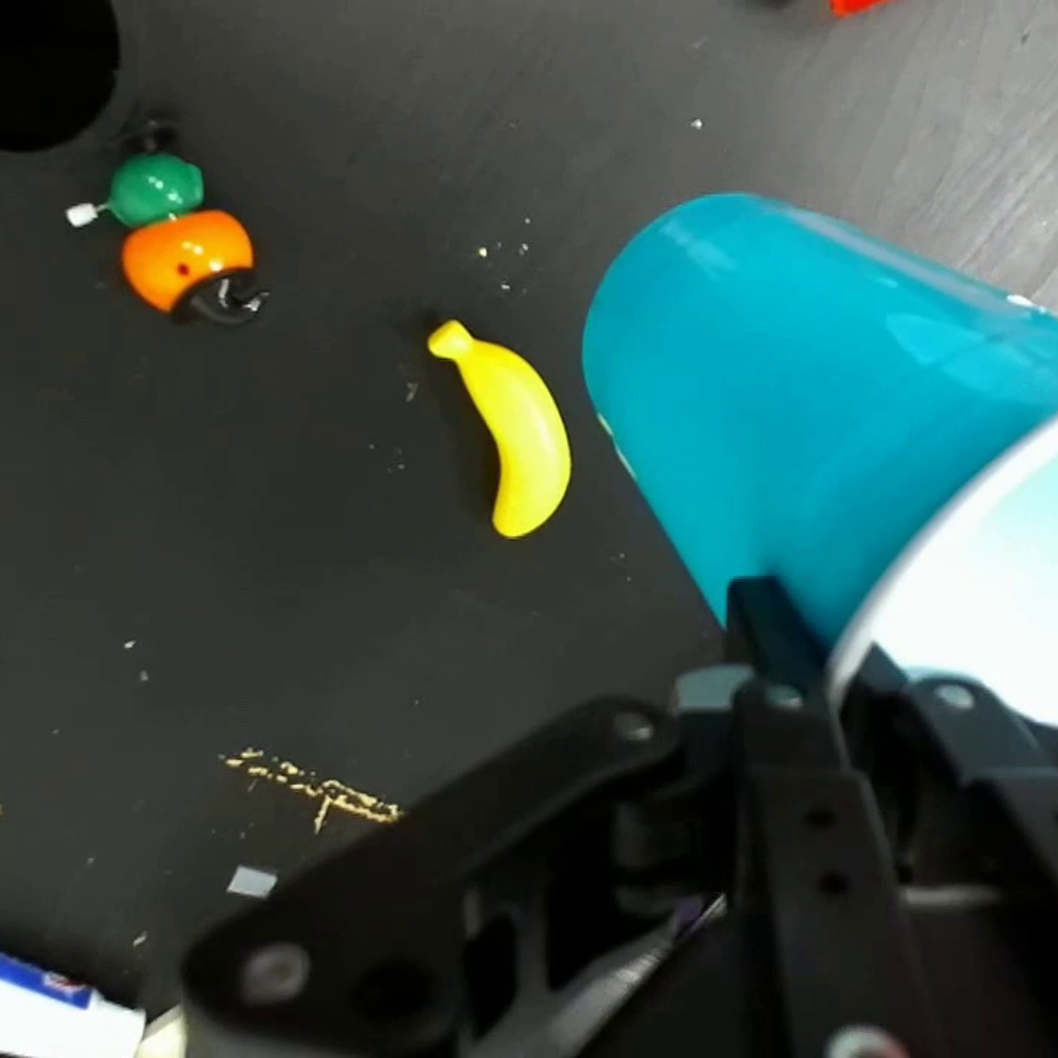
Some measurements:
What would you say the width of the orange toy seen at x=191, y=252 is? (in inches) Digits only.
1.6
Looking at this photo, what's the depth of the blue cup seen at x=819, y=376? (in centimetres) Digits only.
16.7
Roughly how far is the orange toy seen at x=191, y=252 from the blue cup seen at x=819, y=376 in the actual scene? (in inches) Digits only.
10.1
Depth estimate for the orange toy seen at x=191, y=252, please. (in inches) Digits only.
13.8
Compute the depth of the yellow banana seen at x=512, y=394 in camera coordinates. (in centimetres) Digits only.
43.1
